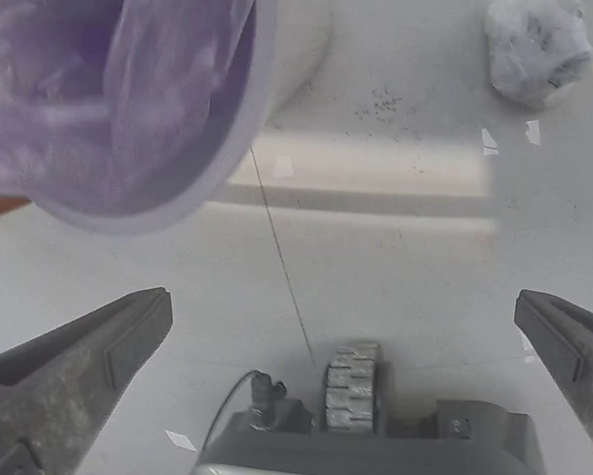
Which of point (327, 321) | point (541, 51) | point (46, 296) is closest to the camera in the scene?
point (541, 51)

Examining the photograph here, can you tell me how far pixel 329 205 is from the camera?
0.410 metres

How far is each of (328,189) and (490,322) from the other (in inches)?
10.78

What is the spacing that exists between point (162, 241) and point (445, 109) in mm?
410

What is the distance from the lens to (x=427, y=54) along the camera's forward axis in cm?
29.8

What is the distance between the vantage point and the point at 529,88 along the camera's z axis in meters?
0.248

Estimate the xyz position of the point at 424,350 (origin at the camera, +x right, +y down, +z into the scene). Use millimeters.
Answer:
(169, 160, 491)

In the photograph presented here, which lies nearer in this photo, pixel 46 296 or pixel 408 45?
pixel 408 45

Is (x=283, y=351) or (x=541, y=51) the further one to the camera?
(x=283, y=351)

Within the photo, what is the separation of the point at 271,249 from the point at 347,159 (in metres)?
0.156

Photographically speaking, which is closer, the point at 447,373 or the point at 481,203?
the point at 481,203

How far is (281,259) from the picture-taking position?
0.470 m

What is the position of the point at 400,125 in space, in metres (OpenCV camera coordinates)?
(0.104, -0.109, 0.341)

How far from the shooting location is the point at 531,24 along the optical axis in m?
0.218

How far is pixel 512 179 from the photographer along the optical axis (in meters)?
0.339

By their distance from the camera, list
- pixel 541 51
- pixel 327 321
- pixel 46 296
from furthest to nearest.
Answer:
pixel 46 296 → pixel 327 321 → pixel 541 51

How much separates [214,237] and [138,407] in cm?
59.3

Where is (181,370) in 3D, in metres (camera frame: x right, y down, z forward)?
(-0.207, 0.246, 0.673)

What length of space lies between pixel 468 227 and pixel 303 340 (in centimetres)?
28.0

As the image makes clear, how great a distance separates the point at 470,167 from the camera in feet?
1.131

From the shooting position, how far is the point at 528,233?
0.366 m

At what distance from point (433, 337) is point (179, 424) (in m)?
0.609

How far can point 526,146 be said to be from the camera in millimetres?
317
